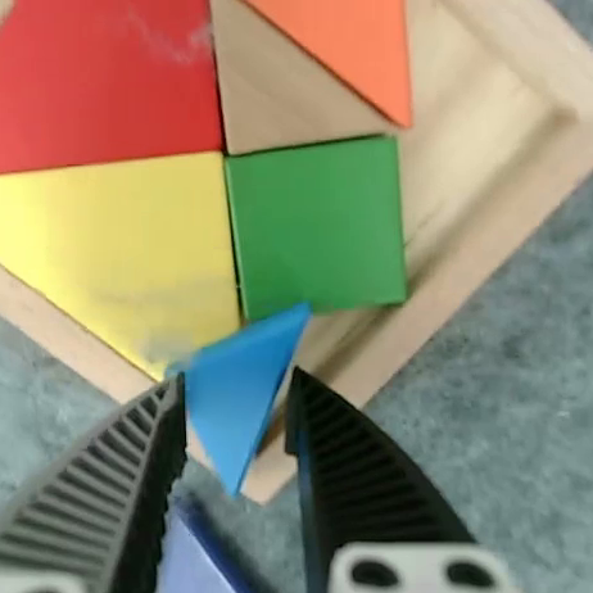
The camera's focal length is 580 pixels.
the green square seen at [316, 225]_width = 3.6 centimeters.
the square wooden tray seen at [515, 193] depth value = 12.6 centimeters.
